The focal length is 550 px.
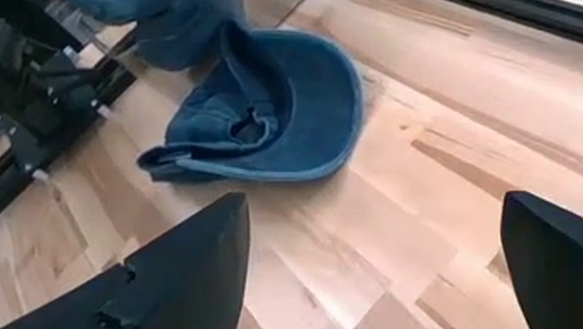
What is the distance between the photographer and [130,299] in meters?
0.07

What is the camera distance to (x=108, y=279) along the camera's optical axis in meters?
0.07

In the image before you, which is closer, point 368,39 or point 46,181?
point 368,39

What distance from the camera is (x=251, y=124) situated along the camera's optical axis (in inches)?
20.63

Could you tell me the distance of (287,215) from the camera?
0.47m

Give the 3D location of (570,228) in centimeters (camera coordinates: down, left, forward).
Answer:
(1.0, -4.4, 8.4)

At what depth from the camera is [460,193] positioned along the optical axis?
0.39 meters

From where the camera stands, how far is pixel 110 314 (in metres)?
0.06

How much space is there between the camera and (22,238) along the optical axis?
656 mm

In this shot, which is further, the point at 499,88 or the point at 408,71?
the point at 408,71

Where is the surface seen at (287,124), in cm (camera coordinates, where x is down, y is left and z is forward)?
(-3.8, 0.3, 50.5)

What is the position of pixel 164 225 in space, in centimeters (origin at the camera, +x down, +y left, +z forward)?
(5.7, 12.0, 54.1)

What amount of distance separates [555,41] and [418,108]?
0.12m

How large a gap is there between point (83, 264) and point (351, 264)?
11.92 inches

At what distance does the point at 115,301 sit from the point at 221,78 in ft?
1.68

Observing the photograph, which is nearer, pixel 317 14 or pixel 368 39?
pixel 368 39

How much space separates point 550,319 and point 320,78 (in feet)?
1.37

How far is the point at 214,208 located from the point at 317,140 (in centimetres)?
37.7

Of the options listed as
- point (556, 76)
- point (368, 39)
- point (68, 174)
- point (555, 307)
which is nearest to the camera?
point (555, 307)

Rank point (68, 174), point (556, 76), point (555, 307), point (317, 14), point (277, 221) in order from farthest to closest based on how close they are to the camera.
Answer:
point (68, 174), point (317, 14), point (277, 221), point (556, 76), point (555, 307)

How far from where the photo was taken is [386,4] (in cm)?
54.3

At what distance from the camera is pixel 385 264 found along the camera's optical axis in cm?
39.2

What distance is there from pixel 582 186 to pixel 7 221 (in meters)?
0.64
